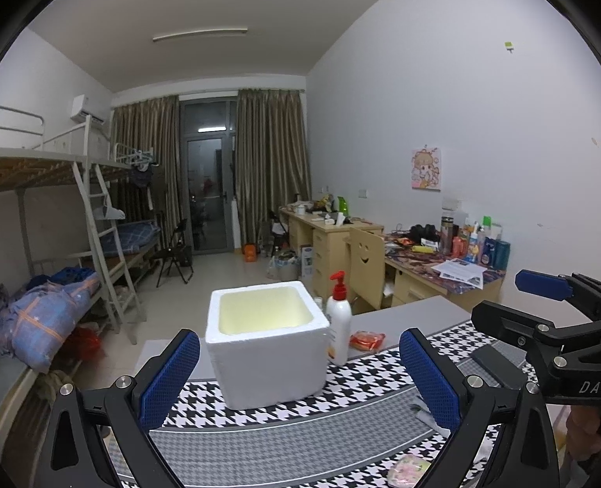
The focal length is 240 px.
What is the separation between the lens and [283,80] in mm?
3455

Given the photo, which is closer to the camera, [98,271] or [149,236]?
[98,271]

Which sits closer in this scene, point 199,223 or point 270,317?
point 270,317

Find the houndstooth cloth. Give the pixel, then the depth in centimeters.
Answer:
(297, 449), 25.8 centimeters

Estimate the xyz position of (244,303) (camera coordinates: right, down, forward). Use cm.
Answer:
(-10.9, 11.4, 44.8)

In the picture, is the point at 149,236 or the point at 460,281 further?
the point at 149,236

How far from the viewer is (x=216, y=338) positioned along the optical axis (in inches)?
11.57

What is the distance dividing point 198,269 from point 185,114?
101.45 inches

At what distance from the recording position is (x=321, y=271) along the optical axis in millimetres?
2205

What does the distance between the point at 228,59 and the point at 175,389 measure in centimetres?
400.1

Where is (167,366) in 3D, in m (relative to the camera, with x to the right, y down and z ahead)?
(-0.052, 0.047, 0.074)

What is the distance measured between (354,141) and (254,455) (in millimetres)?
2699

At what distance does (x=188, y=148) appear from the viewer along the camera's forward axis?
3428 millimetres

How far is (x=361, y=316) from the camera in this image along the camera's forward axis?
2.098 feet

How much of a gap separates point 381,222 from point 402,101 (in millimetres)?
1122

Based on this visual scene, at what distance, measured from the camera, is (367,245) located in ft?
4.282

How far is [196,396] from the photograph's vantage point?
35.0 cm

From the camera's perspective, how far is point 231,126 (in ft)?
11.659
